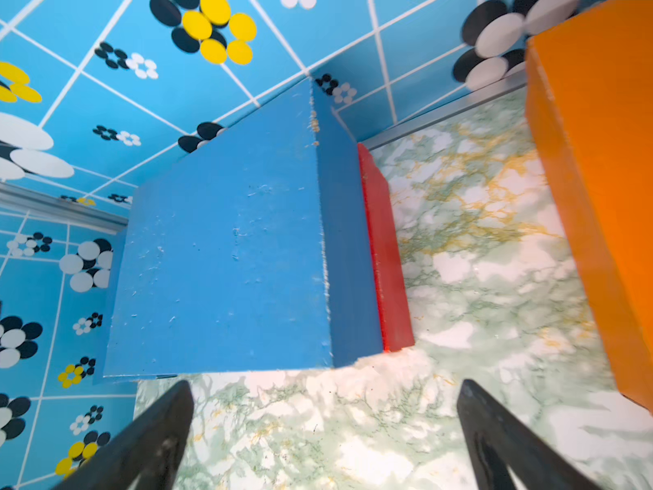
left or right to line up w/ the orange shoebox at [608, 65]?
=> Right
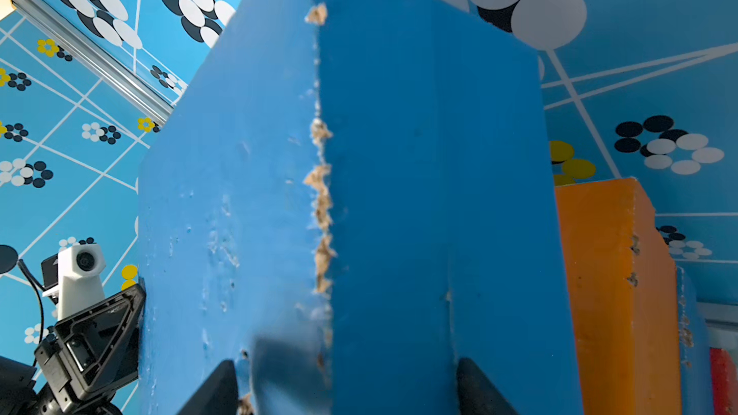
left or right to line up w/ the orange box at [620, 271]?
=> Right
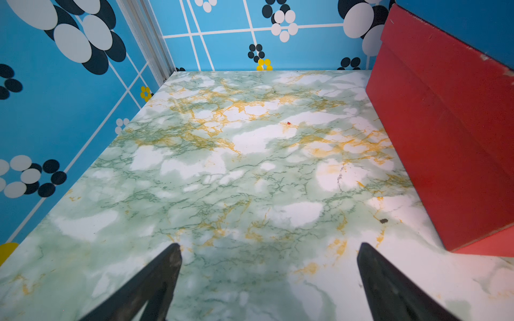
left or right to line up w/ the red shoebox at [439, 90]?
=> Right
